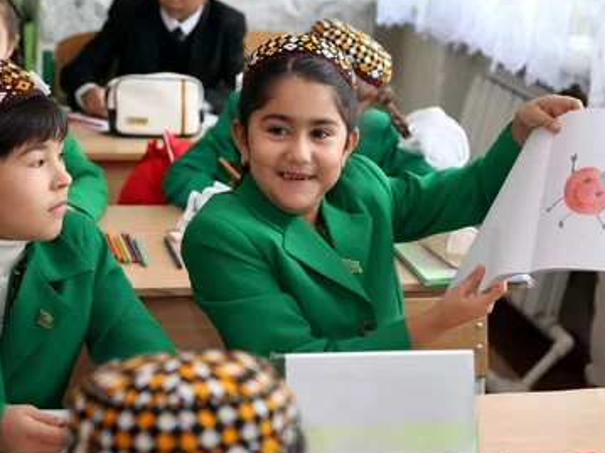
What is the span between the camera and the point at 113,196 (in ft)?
11.5

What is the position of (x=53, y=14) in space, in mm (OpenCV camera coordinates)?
(-1124, -957, 5140)

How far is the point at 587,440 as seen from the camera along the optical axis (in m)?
1.57

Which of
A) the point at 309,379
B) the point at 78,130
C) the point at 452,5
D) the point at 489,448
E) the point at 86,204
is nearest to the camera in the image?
the point at 309,379

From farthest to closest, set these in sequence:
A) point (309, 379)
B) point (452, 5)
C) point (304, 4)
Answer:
1. point (304, 4)
2. point (452, 5)
3. point (309, 379)

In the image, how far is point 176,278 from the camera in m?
2.32

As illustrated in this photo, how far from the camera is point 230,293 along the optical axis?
1714 millimetres

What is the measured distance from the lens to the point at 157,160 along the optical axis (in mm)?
3122

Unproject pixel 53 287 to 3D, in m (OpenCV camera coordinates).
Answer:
(-0.38, 0.09, 1.73)

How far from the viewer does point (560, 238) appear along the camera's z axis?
1514 mm

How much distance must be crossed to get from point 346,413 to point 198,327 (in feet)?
3.44

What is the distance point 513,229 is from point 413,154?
116cm

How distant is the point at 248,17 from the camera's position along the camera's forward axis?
17.5 feet

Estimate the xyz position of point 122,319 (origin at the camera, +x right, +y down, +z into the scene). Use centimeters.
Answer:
(-28, 14, 177)

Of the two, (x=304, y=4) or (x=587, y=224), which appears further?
(x=304, y=4)

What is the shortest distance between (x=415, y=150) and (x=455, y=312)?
1.22 m

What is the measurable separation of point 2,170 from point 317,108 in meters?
0.48

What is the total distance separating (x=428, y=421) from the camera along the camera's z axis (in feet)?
4.36

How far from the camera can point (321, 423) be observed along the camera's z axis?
4.27 feet

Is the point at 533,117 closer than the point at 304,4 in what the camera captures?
Yes

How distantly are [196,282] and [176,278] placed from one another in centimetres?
56

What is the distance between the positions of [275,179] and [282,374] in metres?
0.53

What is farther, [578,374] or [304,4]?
[304,4]
